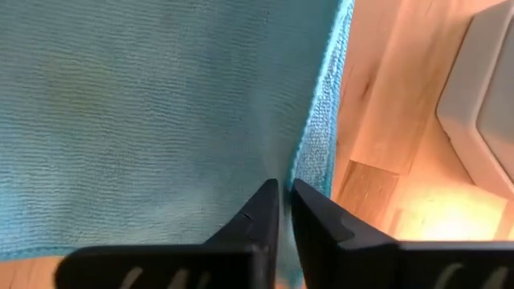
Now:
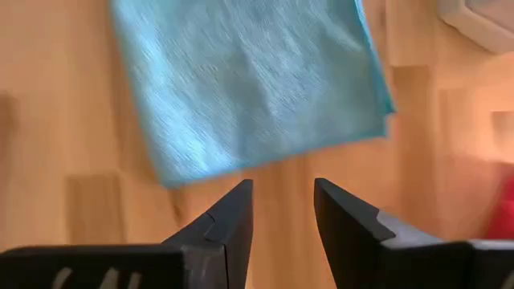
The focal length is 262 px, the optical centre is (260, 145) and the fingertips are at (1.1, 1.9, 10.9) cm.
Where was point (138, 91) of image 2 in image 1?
out of view
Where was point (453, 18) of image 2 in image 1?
[452, 128]
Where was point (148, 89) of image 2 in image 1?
out of view
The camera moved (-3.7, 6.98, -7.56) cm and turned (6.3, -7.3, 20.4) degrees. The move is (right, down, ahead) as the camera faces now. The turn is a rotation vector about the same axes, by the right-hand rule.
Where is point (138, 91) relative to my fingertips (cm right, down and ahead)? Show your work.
In image 1: out of view, so can't triangulate
Depth by eye ≈ 19.0 cm
Right of the camera ≈ -9.0 cm
Down from the camera ≈ -4.0 cm
From the fingertips = (right, down, depth) − fingertips = (-9.0, -4.0, 19.0) − (1.1, 1.9, 10.9) = (-10.1, -5.9, 8.1) cm
Between the fingers? no
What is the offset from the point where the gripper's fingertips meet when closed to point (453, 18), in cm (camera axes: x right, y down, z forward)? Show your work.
In image 1: (452, 128)
Lens distortion: small
Corrected for the turn = (452, 128) rotated by (-6.3, 7.3, -20.4) degrees = (489, 78)
Shift in y = 78 − 18 = 60 px
Pixels from centre = 78 − 145 = -67 px
Depth = (focal length × move down − pixels from centre × move ahead) ÷ shift = (262 × 6.98 − (-67) × (-7.56)) ÷ 60 = (1828.76 − 506.52) ÷ 60 = 1322.24 ÷ 60 = 22.0 cm
Right of the camera ≈ 16.4 cm
Down from the camera ≈ -10.8 cm
From the fingertips = (right, down, depth) − fingertips = (16.4, -10.8, 22.0) − (1.1, 1.9, 10.9) = (15.3, -12.7, 11.1) cm
Between the fingers? no
